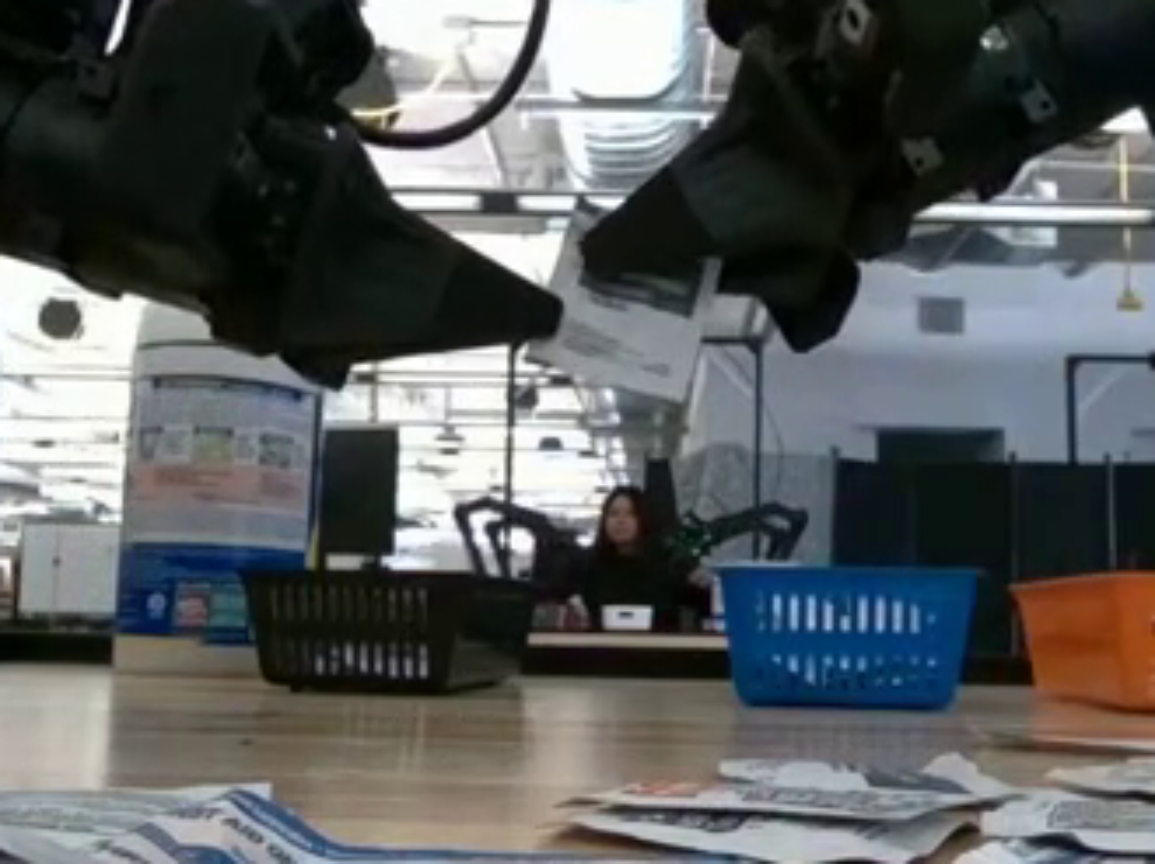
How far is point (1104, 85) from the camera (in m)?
0.355
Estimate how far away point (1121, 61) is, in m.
0.353
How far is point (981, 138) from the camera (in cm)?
34.8
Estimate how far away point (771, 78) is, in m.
0.323
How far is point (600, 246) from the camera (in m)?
0.341
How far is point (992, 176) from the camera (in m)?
0.369
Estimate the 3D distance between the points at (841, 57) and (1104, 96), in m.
0.103
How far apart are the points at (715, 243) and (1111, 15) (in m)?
0.141
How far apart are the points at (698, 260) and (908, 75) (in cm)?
10.2
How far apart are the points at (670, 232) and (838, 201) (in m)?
0.050
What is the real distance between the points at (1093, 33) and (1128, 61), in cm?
1.6
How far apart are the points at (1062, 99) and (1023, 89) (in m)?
0.017
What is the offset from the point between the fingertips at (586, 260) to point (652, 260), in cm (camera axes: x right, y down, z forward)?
2.0, 0.2, -0.7
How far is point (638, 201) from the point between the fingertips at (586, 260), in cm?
2.4
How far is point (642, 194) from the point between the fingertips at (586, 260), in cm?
2.7
